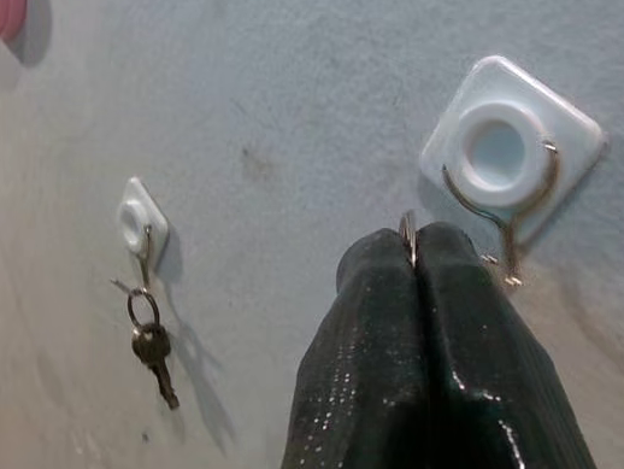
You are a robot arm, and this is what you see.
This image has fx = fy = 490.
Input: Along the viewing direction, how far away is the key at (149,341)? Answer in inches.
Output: 10.9
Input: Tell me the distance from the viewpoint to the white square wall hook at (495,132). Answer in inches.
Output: 5.2
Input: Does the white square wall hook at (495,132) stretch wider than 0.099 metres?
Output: no
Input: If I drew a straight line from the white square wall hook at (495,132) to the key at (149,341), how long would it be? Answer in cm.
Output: 23.7
